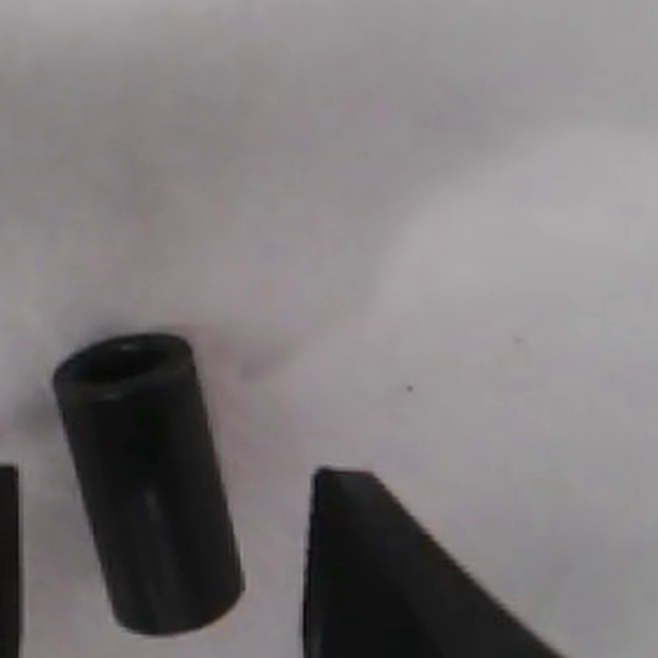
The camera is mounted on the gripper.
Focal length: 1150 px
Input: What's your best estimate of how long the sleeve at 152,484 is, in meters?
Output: 0.039 meters.
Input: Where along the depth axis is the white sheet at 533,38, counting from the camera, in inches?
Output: Depth: 6.3 inches.
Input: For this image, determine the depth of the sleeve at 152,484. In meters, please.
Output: Estimated at 0.143 meters.
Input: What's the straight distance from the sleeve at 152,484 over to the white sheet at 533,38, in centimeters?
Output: Close to 8.0 centimeters.
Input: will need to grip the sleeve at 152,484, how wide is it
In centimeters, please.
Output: About 1.9 centimeters across.
